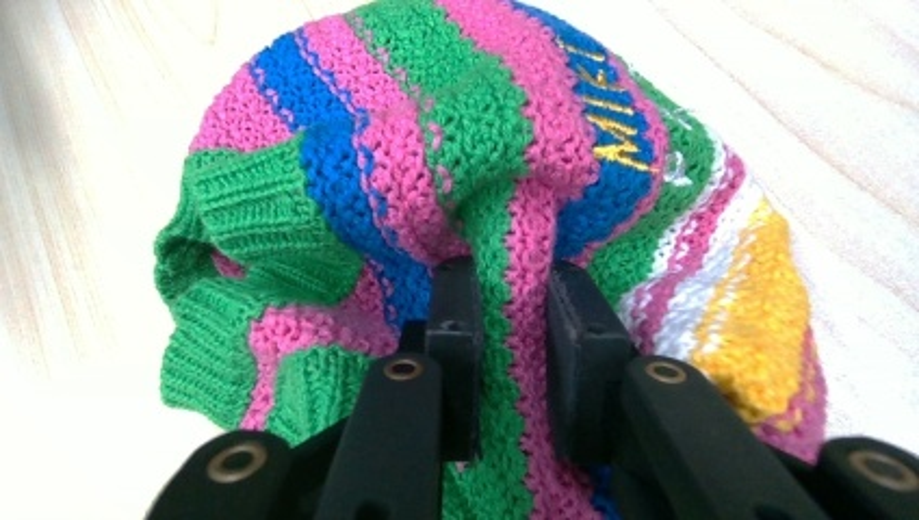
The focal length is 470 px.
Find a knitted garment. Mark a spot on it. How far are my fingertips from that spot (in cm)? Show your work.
Where the fingertips would meet: at (495, 296), depth ≈ 11.2 cm
Knitted garment: at (510, 163), depth ≈ 8.4 cm
Ahead = object depth − fingertip depth = 8.4 − 11.2 = -2.8 cm
Right of the fingertips ≈ 0.0 cm
Down from the fingertips ≈ -2.6 cm
Total distance = √(ahead² + right² + down²) = √((-2.8)² + 0.0² + (-2.6)²) = 3.8 cm
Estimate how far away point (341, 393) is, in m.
0.090
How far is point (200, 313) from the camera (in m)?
0.105
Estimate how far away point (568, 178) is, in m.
0.087
